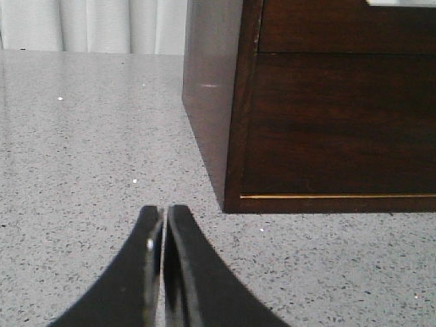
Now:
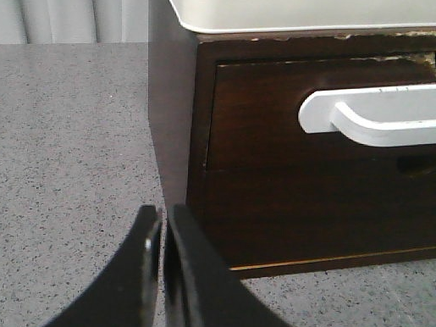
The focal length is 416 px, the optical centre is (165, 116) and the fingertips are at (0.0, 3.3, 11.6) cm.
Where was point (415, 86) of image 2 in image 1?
out of view
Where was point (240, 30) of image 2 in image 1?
out of view
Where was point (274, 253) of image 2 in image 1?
[332, 180]
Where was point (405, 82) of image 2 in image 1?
out of view
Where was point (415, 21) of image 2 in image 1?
out of view
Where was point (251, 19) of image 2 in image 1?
out of view
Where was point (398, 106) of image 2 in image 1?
out of view
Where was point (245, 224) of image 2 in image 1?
[298, 133]
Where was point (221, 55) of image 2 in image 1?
out of view
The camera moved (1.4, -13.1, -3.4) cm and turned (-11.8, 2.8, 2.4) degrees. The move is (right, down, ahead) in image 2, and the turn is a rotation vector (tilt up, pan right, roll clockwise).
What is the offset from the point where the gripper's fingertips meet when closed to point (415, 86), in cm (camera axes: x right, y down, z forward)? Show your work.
In image 1: out of view, so can't triangulate
Estimated depth ≈ 26.1 cm
Right of the camera ≈ 15.4 cm
Down from the camera ≈ -1.9 cm
From the fingertips = (right, down, depth) - fingertips = (15.4, -1.9, 26.1) - (0.0, 3.3, 11.6) = (15.4, -5.2, 14.5) cm
Is that point where the fingertips would close? no
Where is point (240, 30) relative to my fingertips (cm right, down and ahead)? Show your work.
In image 1: out of view, so can't triangulate
Estimated depth ≈ 23.3 cm
Right of the camera = (x - centre x) · depth / focal length = (240 - 165) · 23.3 / 416 = 4.2 cm
Down from the camera = (y - centre y) · depth / focal length = (30 - 116) · 23.3 / 416 = -4.8 cm
From the fingertips = (right, down, depth) - fingertips = (4.2, -4.8, 23.3) - (0.0, 3.3, 11.6) = (4.2, -8.1, 11.7) cm
Is that point where the fingertips would close? no
